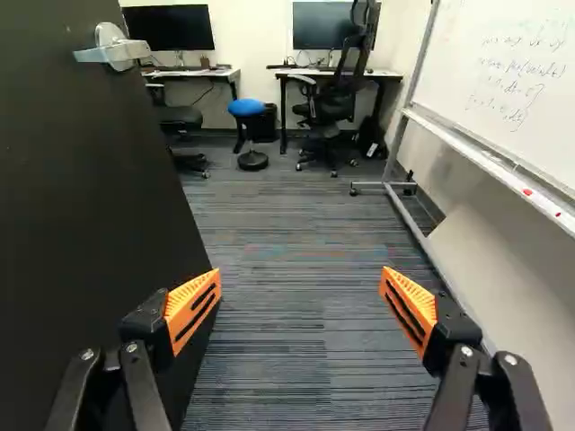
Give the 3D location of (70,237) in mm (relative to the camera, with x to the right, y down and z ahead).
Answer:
(-364, 19, 340)

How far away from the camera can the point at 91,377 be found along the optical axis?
0.303ft

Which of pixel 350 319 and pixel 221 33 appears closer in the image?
pixel 350 319

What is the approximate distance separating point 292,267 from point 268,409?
0.659m

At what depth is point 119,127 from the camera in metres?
0.425

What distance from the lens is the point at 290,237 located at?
1.451 metres

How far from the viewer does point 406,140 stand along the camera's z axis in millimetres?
2031

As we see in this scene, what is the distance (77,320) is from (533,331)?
4.328ft

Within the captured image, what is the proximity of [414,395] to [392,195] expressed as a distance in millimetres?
1279

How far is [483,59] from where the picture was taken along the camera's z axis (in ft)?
2.758

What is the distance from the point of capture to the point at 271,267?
126.6 centimetres

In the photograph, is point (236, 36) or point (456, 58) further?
point (236, 36)

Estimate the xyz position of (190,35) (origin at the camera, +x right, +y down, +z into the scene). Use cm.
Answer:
(-102.6, -185.9, 205.7)

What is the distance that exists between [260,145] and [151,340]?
2.831 m

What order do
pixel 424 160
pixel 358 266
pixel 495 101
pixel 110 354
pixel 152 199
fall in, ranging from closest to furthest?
pixel 110 354, pixel 152 199, pixel 495 101, pixel 358 266, pixel 424 160

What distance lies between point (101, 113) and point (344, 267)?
3.894ft

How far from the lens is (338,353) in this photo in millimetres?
917

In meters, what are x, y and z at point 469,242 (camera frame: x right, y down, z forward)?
(0.886, 0.088, 1.077)

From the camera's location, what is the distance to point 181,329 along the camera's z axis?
0.132 metres

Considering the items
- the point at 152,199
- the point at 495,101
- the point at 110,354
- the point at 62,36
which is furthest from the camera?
the point at 495,101

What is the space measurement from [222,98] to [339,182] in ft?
6.079

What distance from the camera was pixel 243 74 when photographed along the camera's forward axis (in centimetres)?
247.1
